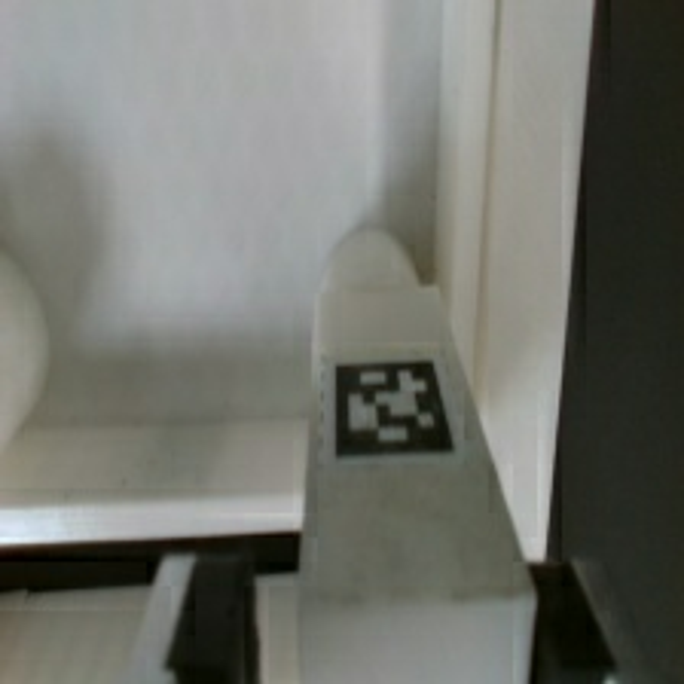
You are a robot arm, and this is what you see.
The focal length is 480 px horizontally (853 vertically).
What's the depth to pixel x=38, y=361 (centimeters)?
Approx. 14.8 centimeters.
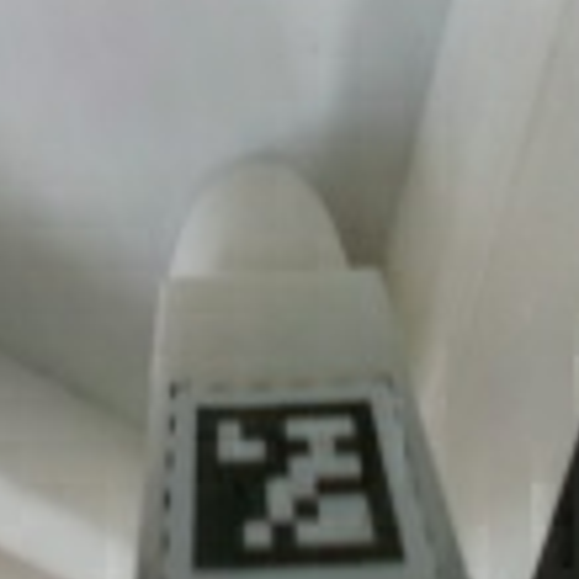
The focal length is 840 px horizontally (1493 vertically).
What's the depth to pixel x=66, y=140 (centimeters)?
Approx. 14.1 centimeters.
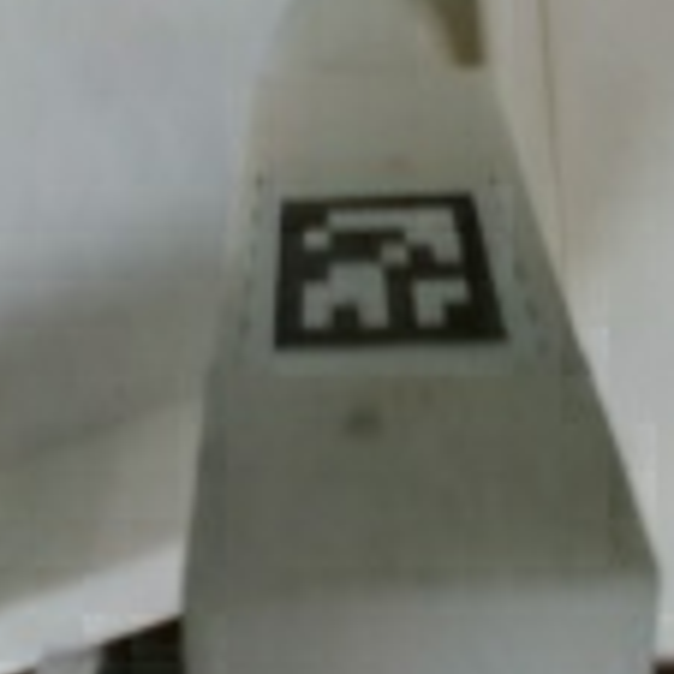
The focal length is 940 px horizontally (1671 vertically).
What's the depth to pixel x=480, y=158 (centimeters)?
Approx. 9.4 centimeters.
